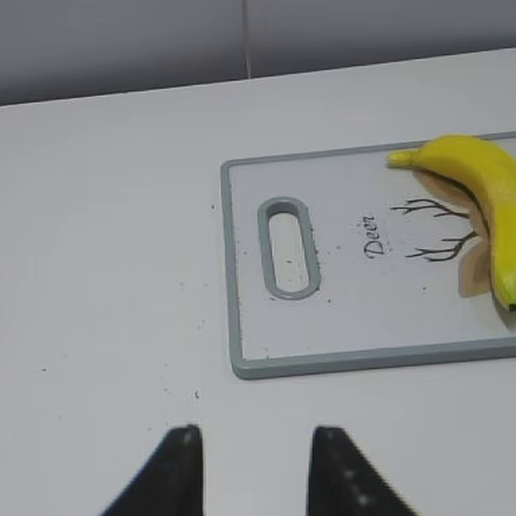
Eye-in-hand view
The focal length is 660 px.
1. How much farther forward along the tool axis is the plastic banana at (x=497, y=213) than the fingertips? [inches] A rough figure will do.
Still 13 inches.
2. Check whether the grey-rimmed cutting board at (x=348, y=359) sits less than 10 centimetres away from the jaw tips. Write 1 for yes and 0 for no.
0
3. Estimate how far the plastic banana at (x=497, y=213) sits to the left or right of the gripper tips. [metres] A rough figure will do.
About 0.17 metres to the right, I think.
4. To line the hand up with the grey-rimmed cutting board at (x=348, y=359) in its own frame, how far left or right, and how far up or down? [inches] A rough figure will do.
The gripper should go 2 inches to the right and 4 inches down.
